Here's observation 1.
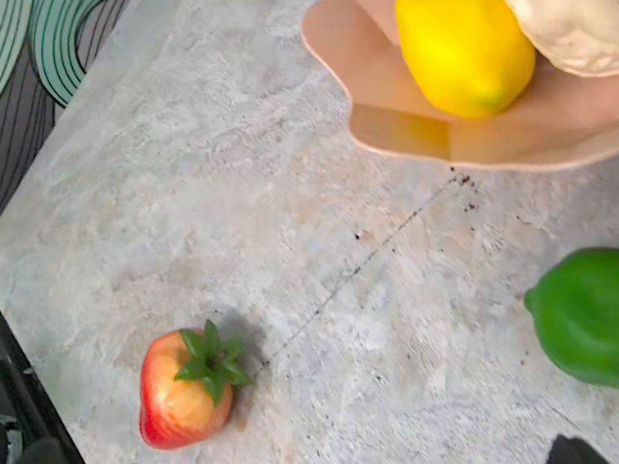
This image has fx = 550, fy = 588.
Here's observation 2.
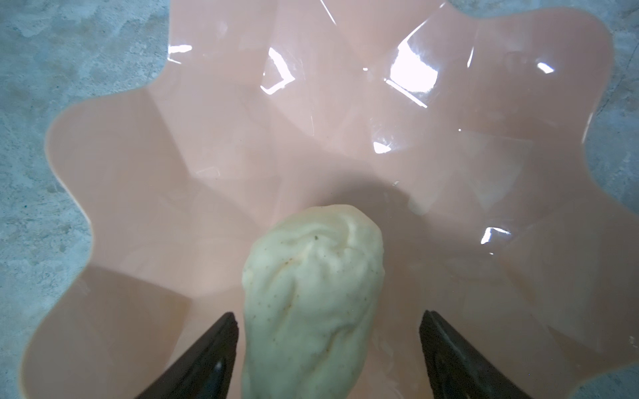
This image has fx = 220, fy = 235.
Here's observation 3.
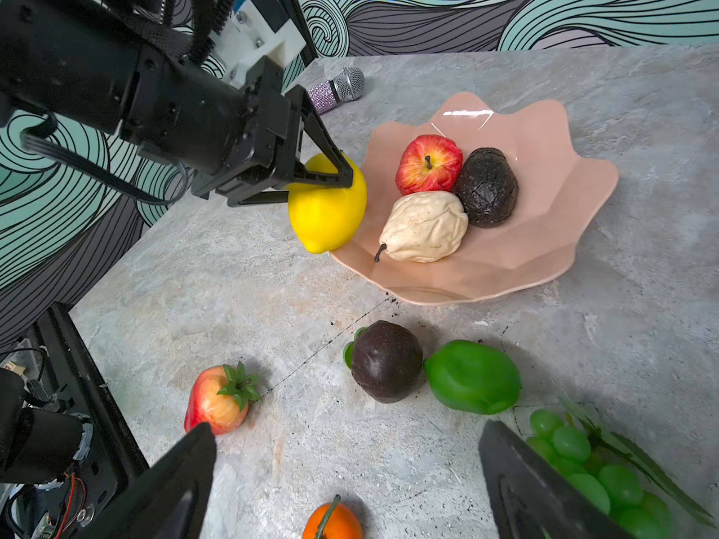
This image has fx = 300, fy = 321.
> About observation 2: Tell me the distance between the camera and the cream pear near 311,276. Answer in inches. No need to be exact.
About 3 inches.
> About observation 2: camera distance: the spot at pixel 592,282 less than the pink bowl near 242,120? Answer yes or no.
Yes.
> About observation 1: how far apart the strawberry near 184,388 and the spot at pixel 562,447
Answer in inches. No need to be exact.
About 10 inches.
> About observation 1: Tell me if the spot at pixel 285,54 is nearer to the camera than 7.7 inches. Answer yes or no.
No.
